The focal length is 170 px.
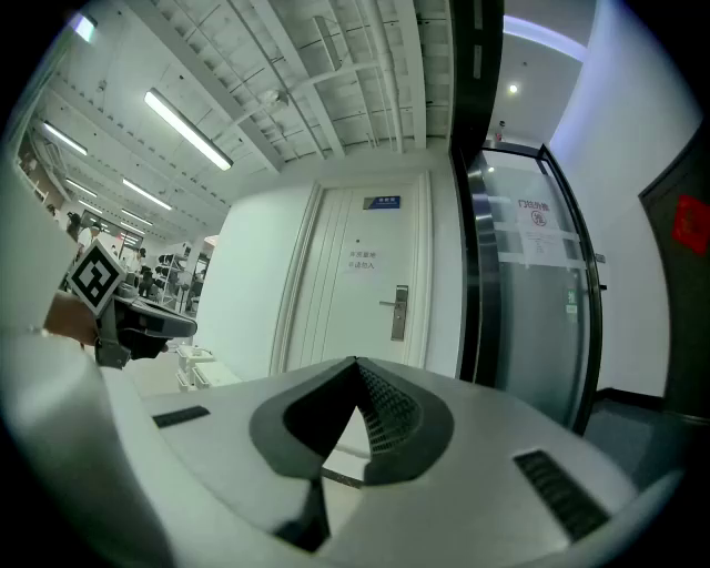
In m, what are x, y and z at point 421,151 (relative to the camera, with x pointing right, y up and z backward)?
(0.625, 1.268, -1.359)

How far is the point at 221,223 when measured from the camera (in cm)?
321.2

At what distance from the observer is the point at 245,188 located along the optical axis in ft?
6.369

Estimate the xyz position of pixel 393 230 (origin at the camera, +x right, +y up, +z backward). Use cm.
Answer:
(26.5, 36.9, -120.1)

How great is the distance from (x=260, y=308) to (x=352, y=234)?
956mm

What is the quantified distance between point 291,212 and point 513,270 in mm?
1759

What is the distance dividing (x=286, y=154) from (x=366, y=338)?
7.685ft

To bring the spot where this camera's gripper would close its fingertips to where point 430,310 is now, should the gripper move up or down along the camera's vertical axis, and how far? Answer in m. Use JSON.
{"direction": "down", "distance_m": 0.126}

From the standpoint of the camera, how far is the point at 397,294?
105.1cm

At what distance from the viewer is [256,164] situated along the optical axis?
1846mm

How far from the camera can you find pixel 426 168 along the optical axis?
1275 millimetres

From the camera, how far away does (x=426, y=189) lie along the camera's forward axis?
1.183 meters

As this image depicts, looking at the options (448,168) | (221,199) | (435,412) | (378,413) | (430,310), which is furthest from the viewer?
(221,199)

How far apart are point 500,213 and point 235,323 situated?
2.176m

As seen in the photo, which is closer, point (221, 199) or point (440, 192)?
point (440, 192)

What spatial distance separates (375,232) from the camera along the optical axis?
123.2 cm

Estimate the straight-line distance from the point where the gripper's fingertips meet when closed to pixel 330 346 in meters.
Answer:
1.049

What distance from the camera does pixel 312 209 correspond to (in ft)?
4.684

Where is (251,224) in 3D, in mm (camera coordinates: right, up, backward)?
(-1159, 605, -1607)

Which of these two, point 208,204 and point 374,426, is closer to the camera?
point 374,426

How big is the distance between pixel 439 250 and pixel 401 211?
1.454 ft

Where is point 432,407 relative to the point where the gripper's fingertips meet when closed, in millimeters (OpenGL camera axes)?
(37, 2, 53)

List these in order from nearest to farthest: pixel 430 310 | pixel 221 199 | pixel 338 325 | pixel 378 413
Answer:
pixel 378 413
pixel 430 310
pixel 338 325
pixel 221 199

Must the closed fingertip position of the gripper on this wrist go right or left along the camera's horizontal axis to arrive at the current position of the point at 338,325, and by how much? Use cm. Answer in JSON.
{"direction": "left", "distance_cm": 11.7}

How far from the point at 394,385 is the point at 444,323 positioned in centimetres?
98.5

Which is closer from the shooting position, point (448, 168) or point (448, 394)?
point (448, 394)

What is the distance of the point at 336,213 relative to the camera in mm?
1383
